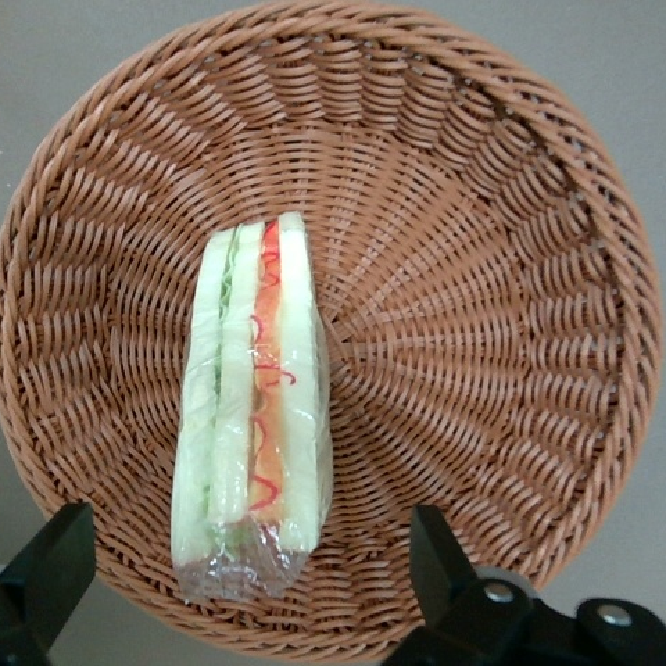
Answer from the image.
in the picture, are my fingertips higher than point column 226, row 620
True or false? true
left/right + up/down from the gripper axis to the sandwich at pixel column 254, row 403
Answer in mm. 2 mm left, 25 mm up
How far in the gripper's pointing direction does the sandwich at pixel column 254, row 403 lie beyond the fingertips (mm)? approximately 31 mm
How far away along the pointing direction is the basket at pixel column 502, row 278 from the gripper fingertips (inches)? approximately 4.2 in
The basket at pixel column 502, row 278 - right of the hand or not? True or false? true
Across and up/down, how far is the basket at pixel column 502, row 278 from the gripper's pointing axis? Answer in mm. 112 mm right, 65 mm up
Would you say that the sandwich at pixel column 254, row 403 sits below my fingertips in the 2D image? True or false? false
